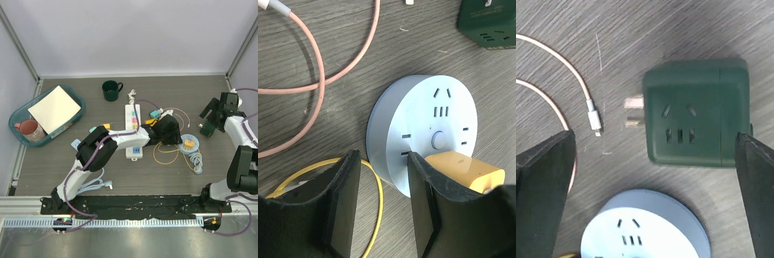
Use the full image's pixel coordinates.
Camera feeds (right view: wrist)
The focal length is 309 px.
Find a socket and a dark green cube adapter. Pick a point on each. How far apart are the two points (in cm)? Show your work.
Socket: pixel (642, 240), depth ≈ 22.4 cm
Dark green cube adapter: pixel (697, 112), depth ≈ 16.2 cm
Offset across the image ≈ 10.1 cm
Depth offset = 22.4 − 16.2 = 6.2 cm
Distance = √(offset across the image² + depth offset²) = √(10.1² + 6.2²) = 11.9 cm
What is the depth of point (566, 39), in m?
0.236
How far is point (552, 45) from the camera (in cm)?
24.0
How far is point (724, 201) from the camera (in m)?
0.232
